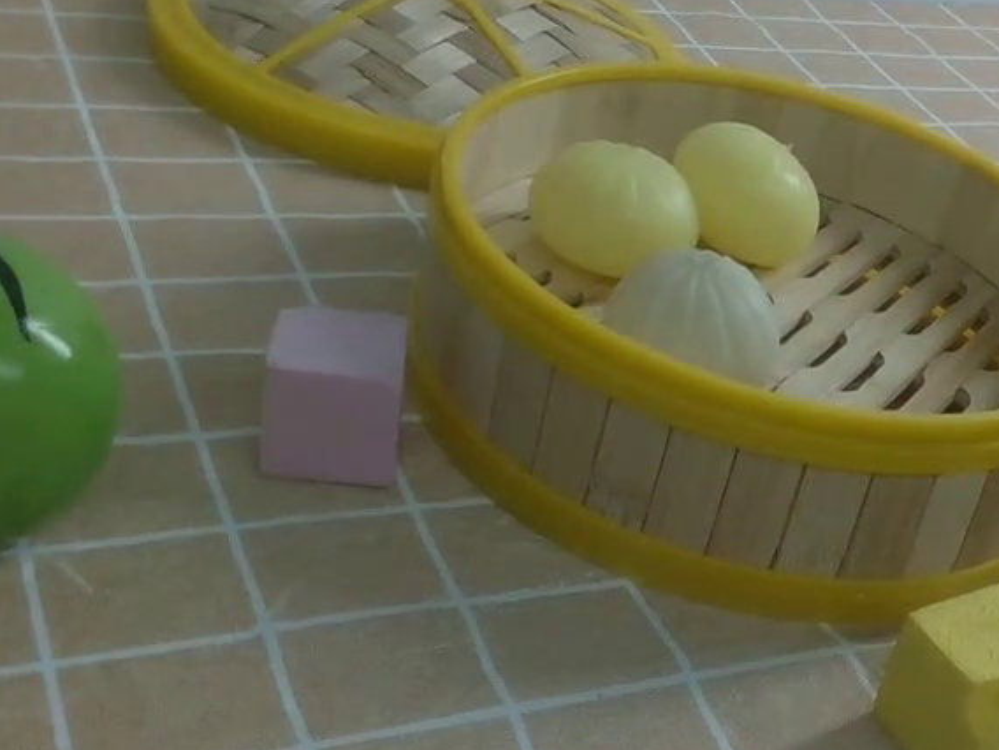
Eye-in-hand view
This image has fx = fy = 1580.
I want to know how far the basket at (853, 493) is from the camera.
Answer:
Roughly 414 millimetres.
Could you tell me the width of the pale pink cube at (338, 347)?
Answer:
Roughly 35 millimetres.
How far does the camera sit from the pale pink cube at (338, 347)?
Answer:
Roughly 425 millimetres.
